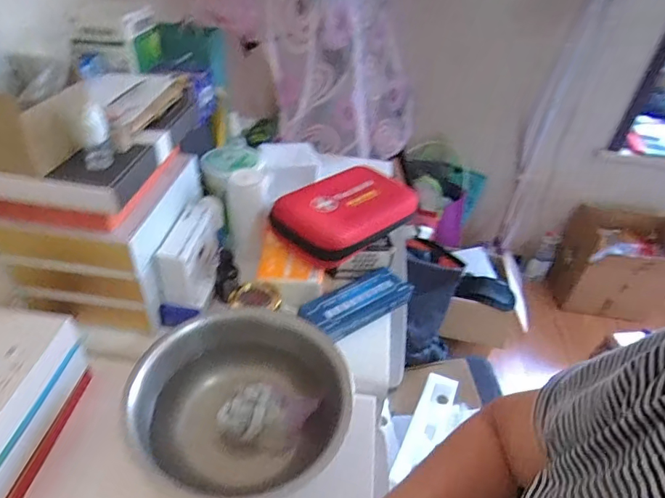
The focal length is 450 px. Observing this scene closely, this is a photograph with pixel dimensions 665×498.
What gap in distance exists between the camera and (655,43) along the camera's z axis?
63.43 inches

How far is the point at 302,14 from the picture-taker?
0.697 meters

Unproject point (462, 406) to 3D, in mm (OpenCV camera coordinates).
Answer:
(359, 438, 1248)

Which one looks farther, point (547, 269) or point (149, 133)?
point (547, 269)

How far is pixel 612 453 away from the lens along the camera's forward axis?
26.1cm

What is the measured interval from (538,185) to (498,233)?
0.257 meters

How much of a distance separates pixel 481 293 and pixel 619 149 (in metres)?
0.798

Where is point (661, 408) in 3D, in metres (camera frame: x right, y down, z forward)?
(0.174, 0.085, 0.242)

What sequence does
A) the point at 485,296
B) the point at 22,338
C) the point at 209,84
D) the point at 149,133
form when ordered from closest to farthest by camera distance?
the point at 22,338 → the point at 149,133 → the point at 209,84 → the point at 485,296

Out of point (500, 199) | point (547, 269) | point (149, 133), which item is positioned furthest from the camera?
point (547, 269)

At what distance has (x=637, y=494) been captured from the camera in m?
0.221

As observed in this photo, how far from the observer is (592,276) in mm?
1825

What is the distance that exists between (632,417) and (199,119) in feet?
1.965

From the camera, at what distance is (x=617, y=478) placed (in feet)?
0.780

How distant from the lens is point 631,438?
0.826 feet

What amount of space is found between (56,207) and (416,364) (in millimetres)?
1080

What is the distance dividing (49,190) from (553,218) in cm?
192.0

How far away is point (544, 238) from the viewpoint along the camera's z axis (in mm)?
1982

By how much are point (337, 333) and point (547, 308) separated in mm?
1794

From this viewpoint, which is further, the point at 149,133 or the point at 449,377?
the point at 449,377

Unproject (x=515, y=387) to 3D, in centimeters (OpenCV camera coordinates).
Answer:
(78.4, 59.3, 193.4)

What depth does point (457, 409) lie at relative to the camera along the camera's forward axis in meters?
1.240

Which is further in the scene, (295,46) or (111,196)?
(295,46)
